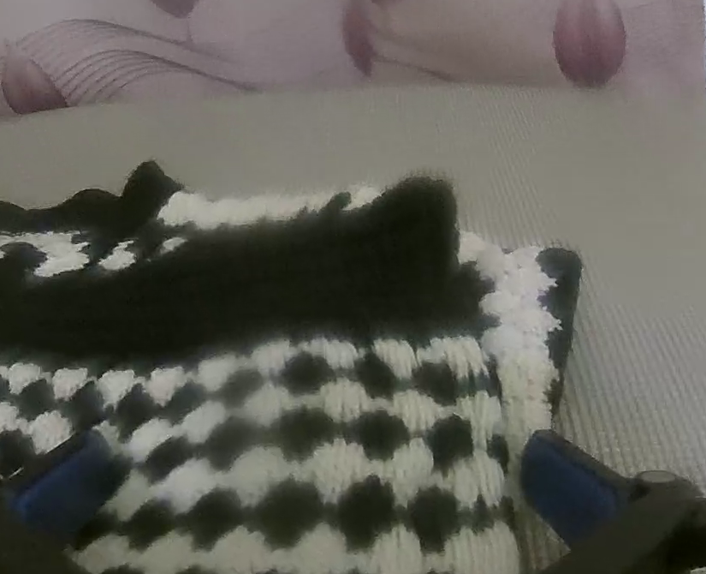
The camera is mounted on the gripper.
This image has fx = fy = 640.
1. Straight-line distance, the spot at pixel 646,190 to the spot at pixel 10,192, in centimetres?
35.7 centimetres
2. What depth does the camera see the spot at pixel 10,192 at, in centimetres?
34.6 centimetres
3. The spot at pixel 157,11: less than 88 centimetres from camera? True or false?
true
